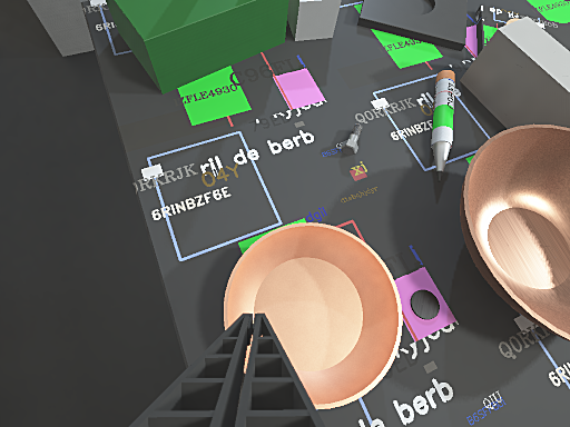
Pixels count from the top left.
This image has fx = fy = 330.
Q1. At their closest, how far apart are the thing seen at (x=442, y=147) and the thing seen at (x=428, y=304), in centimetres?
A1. 9 centimetres

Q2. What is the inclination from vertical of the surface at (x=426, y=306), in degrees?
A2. 90 degrees

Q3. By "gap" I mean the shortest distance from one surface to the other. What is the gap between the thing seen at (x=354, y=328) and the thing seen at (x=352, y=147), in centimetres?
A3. 9 centimetres

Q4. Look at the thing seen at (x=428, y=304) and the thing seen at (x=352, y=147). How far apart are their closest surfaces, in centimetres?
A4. 12 centimetres

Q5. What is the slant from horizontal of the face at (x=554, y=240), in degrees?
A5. 0 degrees

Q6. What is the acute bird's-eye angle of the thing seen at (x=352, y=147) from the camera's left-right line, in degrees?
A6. 66 degrees

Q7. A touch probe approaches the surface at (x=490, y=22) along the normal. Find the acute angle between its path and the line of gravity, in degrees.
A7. 0 degrees

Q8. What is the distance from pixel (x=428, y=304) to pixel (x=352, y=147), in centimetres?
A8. 14 centimetres

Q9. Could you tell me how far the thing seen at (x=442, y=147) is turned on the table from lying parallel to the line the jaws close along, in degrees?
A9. 76 degrees

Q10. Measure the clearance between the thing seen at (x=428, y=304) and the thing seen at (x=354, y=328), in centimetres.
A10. 3 centimetres

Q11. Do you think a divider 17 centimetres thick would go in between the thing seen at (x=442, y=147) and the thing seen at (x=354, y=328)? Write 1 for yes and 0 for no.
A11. 0

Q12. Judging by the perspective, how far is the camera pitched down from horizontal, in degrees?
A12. 66 degrees

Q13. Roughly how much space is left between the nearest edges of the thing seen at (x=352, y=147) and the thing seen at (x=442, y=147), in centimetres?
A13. 6 centimetres

